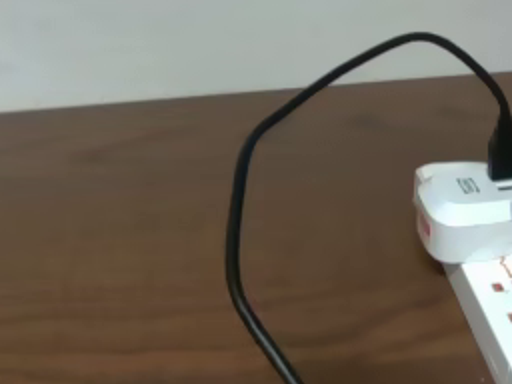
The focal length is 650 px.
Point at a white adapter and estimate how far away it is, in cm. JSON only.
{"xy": [481, 215], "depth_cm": 33.6}
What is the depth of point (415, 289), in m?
0.37
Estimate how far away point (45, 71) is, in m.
0.60
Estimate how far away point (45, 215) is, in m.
0.46
